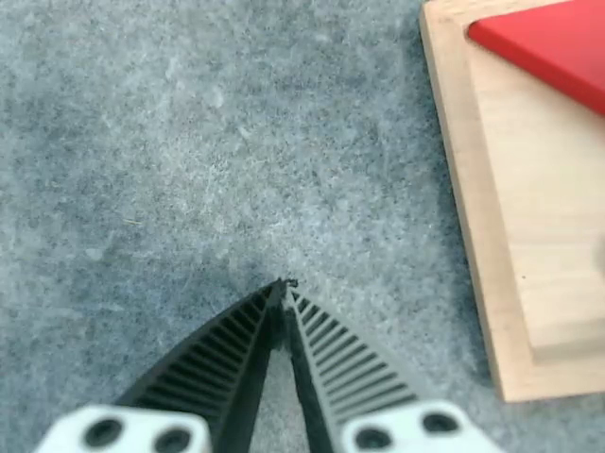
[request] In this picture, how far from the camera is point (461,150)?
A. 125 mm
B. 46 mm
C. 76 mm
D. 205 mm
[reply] A
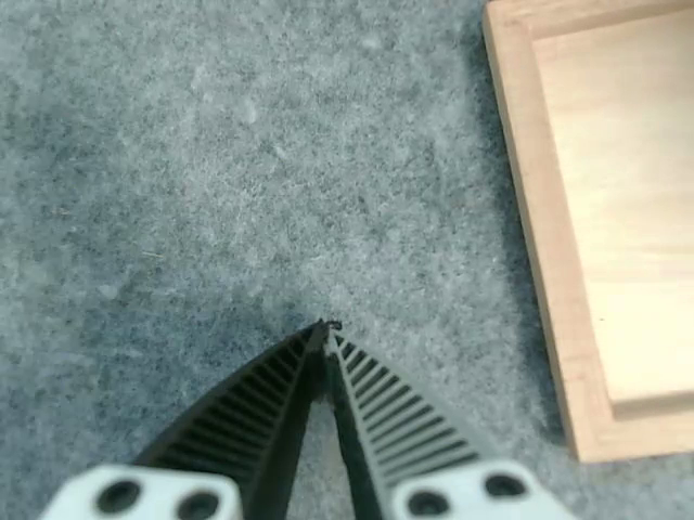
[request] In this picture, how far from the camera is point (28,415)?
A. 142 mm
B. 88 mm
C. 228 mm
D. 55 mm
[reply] A
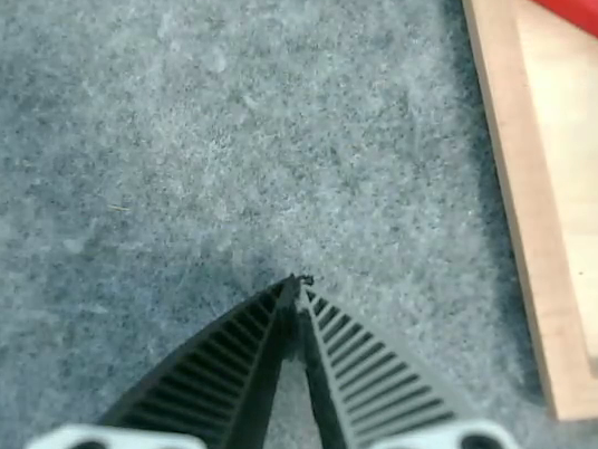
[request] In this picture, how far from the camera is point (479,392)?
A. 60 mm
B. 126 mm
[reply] B
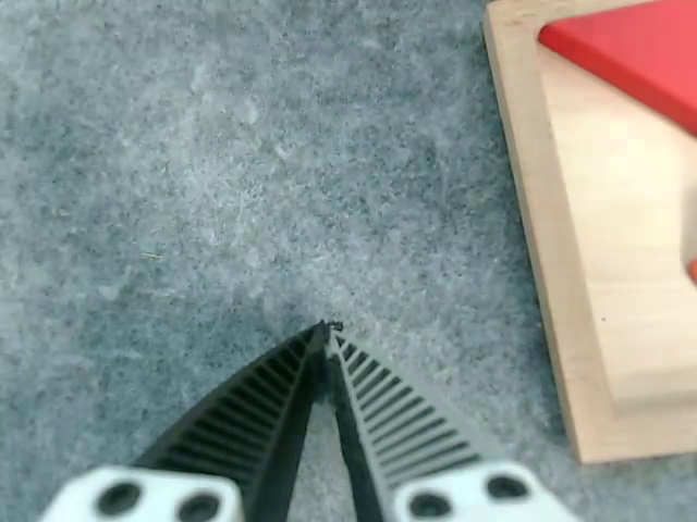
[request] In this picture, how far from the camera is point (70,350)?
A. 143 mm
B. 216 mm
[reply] A
